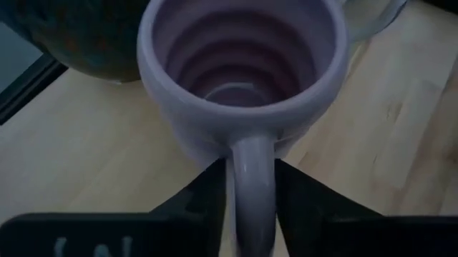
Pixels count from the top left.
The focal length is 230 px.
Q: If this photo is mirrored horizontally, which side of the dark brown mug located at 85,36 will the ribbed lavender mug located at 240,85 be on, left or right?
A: left
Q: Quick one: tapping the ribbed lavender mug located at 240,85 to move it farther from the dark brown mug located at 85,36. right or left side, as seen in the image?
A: left
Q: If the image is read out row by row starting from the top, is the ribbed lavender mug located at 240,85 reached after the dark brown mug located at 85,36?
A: yes
